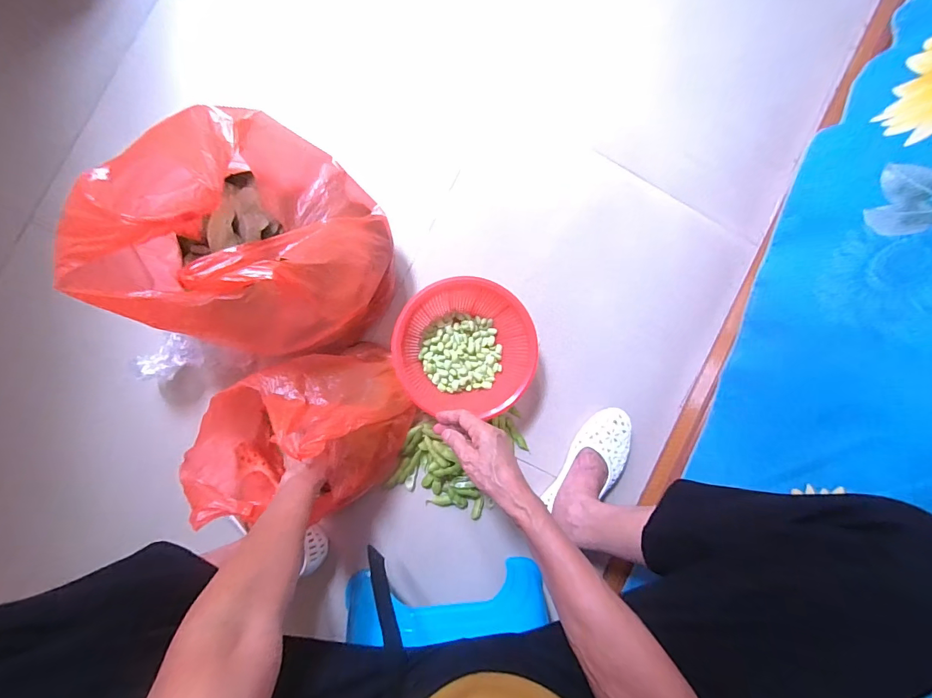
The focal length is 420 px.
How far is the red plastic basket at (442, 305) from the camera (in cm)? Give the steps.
Opposite edges: (390, 350), (539, 350)
Real span ≈ 21.3 cm
Span in the image = 539 − 390 = 149 px
Distance = focal length × real span ÷ span in the image = 420 × 21.3 ÷ 149 = 60.0 cm
